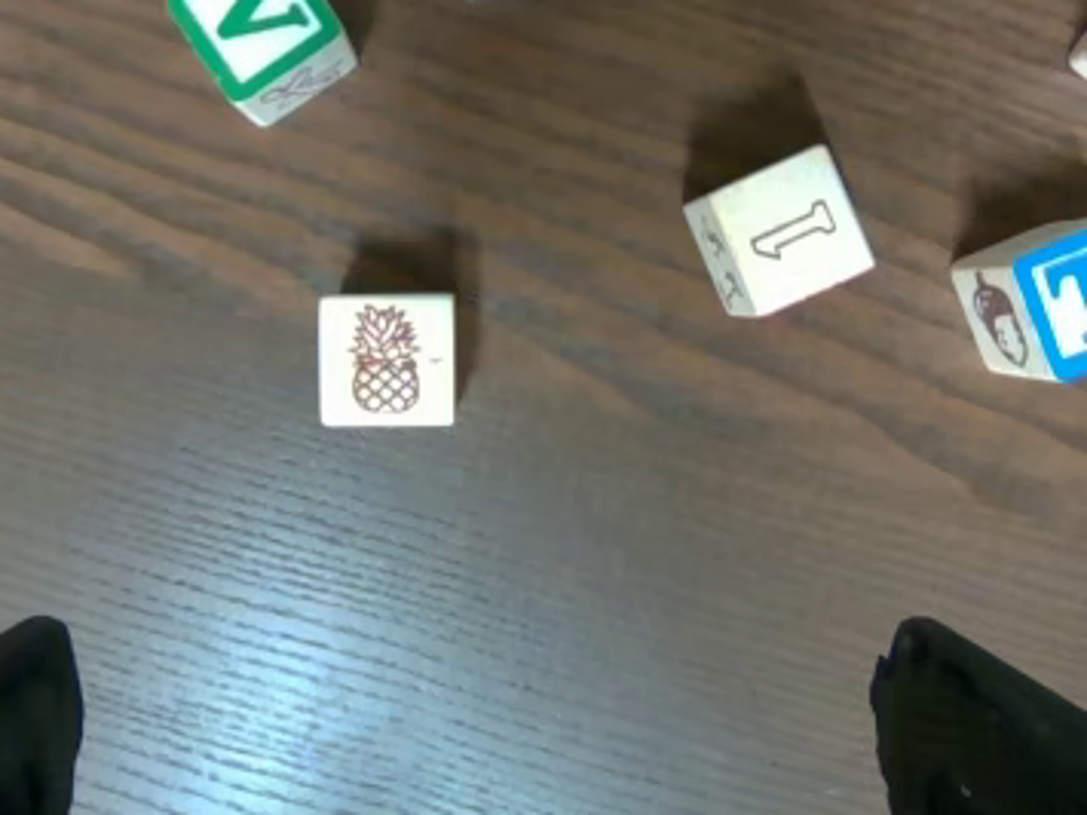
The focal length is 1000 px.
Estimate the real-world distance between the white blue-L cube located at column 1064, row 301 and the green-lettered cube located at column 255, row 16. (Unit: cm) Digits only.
19.3
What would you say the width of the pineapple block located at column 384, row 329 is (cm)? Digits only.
3.0
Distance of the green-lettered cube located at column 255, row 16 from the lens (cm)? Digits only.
22.2
